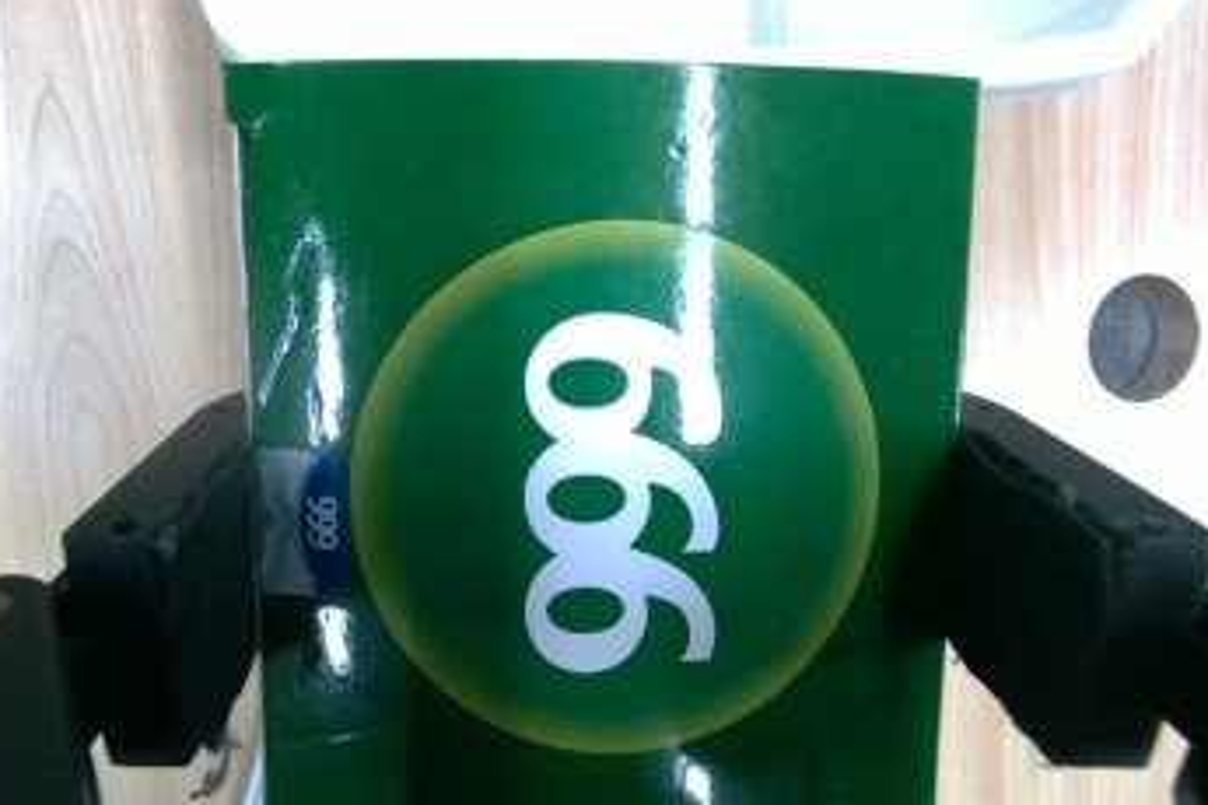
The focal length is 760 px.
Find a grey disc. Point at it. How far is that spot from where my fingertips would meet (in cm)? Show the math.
Where the fingertips would meet: at (590, 428), depth: about 11.2 cm
Grey disc: at (1143, 337), depth: about 29.5 cm
Forward = object depth - fingertip depth = 29.5 - 11.2 = 18.3 cm
Right of the fingertips: about 23.1 cm
Down from the fingertips: about -2.5 cm
Total distance = sqrt(forward^2 + right^2 + down^2) = sqrt(18.3^2 + 23.1^2 + (-2.5)^2) = 29.6 cm
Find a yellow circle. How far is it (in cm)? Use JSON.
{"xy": [614, 439], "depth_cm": 7.8}
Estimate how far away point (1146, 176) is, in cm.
28.8
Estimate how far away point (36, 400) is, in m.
0.238
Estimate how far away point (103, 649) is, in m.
0.066
